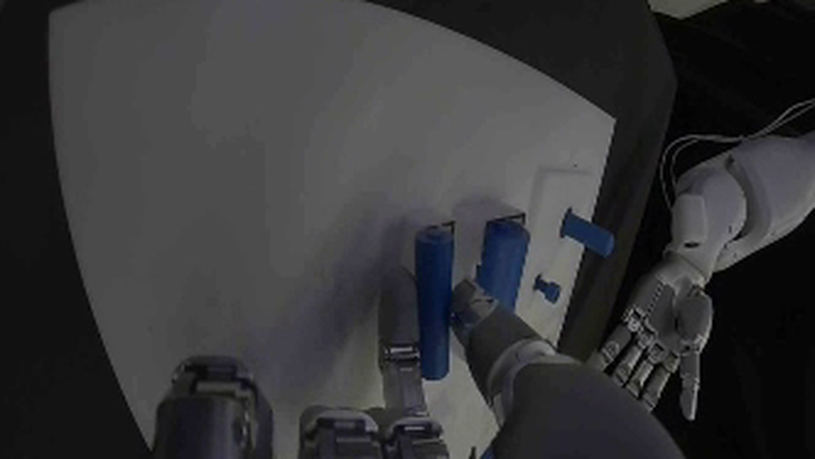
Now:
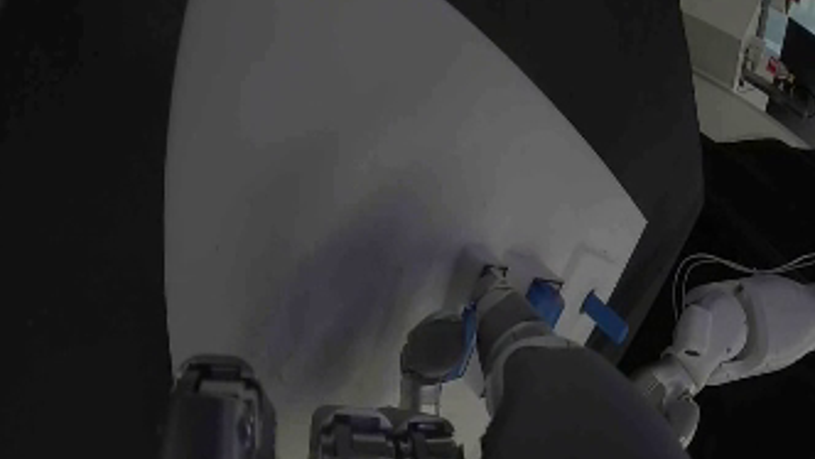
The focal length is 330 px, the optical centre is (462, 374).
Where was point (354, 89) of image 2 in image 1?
[234, 121]
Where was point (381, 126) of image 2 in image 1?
[274, 141]
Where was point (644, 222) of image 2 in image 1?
[613, 121]
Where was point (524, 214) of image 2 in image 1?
[466, 160]
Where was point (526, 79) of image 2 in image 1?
[425, 22]
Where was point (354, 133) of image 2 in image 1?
[248, 162]
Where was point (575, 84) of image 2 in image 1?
[487, 5]
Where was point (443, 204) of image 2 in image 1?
[367, 187]
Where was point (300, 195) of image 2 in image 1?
[214, 246]
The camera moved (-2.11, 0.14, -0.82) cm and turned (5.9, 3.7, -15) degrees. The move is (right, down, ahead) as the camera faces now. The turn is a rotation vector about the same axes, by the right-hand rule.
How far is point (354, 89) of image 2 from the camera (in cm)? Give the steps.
In image 1: (234, 121)
Lens distortion: too large to triangulate
Estimated depth ≈ 7.9 cm
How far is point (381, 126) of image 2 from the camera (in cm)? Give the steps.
In image 1: (274, 141)
Lens distortion: too large to triangulate
Estimated depth ≈ 9.2 cm
